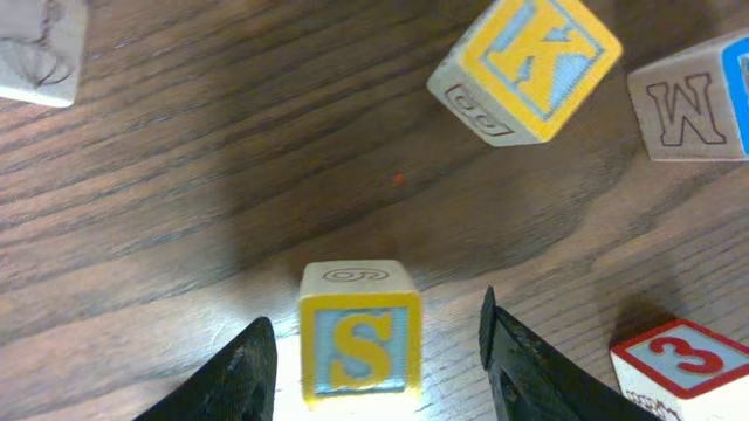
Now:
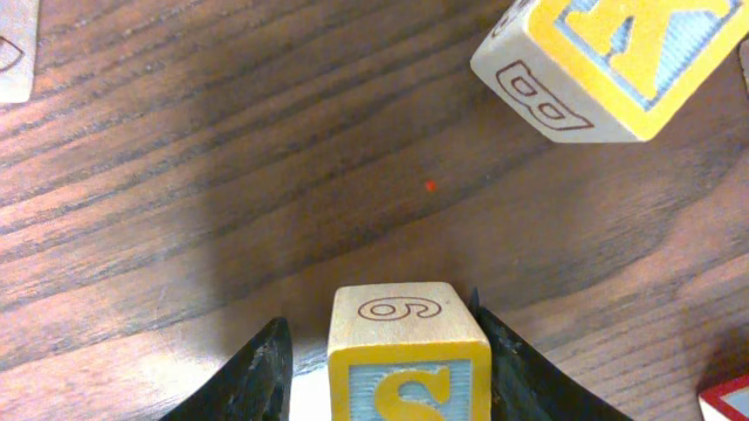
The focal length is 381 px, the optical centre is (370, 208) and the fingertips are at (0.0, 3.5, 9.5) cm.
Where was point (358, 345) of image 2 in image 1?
[321, 295]
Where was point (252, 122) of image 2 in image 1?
[256, 126]
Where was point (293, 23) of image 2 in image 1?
[290, 50]
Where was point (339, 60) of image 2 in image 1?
[326, 79]
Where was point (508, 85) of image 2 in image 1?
[454, 102]
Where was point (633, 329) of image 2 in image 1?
[558, 296]
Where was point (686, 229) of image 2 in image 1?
[595, 216]
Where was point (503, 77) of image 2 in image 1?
[450, 96]
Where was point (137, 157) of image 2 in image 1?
[161, 153]
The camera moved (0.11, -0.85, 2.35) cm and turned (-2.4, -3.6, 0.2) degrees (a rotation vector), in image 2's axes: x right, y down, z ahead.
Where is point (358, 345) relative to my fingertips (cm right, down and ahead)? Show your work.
Match in image 1: (321, 295)
Lens distortion: small
Without the rotation = (321, 295) rotated by (2.4, 3.6, -0.2) degrees = (346, 278)
Disparity in y = 278 - 345 = -67 px
Pixels from centre = 278 - 208 = 70 px
Depth = (focal length · move down - pixels from centre · move ahead) / disparity = (381 · (-0.85) - 70 · 2.35) / (-67) = (-323.85 - 164.5) / (-67) = -488.35 / (-67) = 7.3 cm
Right of the camera = (x - centre x) · depth / focal length = (358 - 370) · 7.3 / 381 = -0.2 cm
Down from the camera = (y - centre y) · depth / focal length = (345 - 208) · 7.3 / 381 = 2.6 cm
Offset = (right, down, depth) - fingertips = (-0.2, 2.6, 7.3) - (0.0, 3.5, 9.5) = (-0.2, -0.9, -2.2) cm
Would closing now pinch that exact spot? maybe
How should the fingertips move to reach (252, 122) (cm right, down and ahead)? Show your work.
Match in image 1: (256, 126)
Lens distortion: small
Without the rotation = (256, 126) rotated by (2.4, 3.6, -0.2) degrees = (280, 111)
Disparity in x = 280 - 252 = 28 px
Pixels from centre = 280 - 370 = -90 px
Depth = (focal length · move right - pixels from centre · move ahead) / disparity = (381 · 0.11 - (-90) · 2.35) / 28 = (41.91 - (-211.5)) / 28 = 253.41 / 28 = 9.1 cm
Right of the camera = (x - centre x) · depth / focal length = (252 - 370) · 9.1 / 381 = -2.8 cm
Down from the camera = (y - centre y) · depth / focal length = (122 - 208) · 9.1 / 381 = -2.1 cm
Offset = (right, down, depth) - fingertips = (-2.8, -2.1, 9.1) - (0.0, 3.5, 9.5) = (-2.8, -5.6, -0.4) cm
Would closing now pinch that exact spot? no
